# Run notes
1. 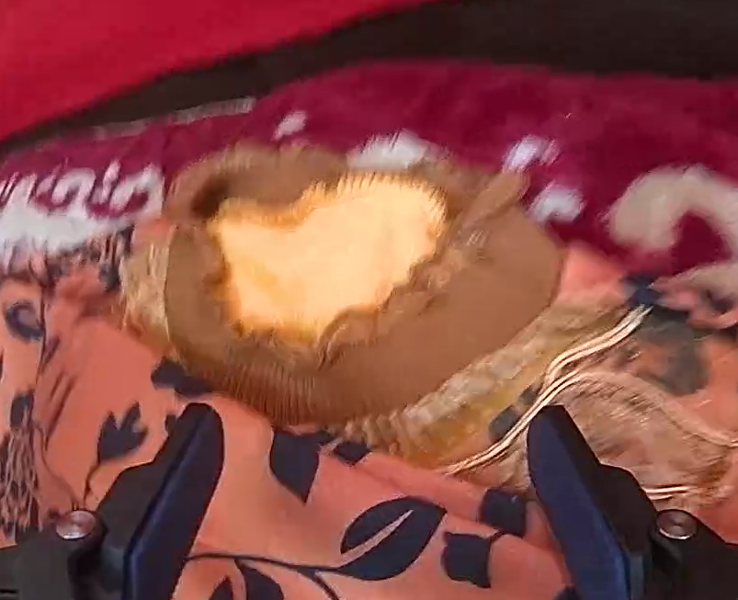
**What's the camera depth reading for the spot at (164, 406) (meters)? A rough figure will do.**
0.16

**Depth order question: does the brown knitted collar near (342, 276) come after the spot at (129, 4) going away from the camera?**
No

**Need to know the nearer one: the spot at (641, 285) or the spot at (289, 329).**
spot at (641, 285)

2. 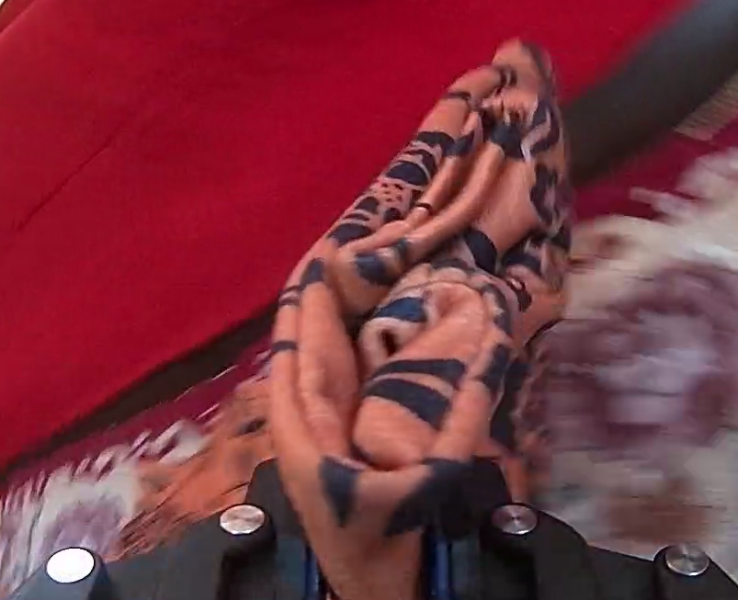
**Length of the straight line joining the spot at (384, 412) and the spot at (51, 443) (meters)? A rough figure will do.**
0.68

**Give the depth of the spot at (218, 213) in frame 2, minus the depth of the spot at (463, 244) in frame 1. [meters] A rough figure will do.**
0.33

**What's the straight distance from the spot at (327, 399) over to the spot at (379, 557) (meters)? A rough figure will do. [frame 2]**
0.03

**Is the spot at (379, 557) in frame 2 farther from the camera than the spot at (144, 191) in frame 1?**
No

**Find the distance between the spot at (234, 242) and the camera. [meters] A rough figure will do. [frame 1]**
0.21

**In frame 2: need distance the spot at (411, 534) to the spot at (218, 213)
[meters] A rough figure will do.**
0.45

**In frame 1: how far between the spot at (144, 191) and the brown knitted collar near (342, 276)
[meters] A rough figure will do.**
0.22

